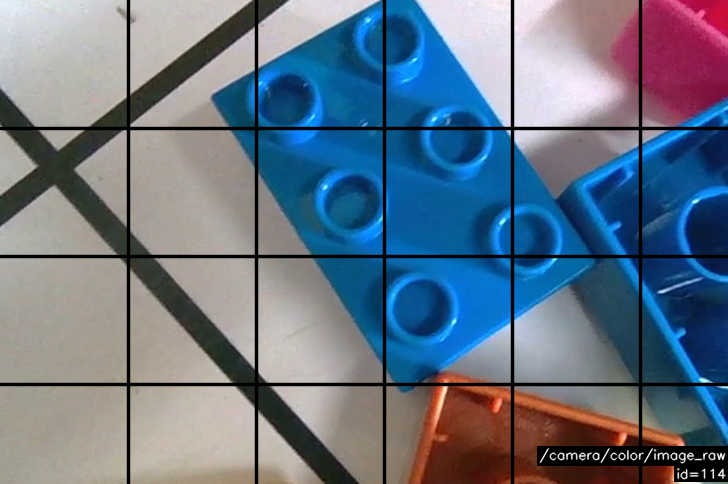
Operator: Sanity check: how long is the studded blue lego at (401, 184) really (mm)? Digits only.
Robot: 47
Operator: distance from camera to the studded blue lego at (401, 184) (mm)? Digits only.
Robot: 84
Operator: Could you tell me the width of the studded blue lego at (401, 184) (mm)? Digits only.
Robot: 31
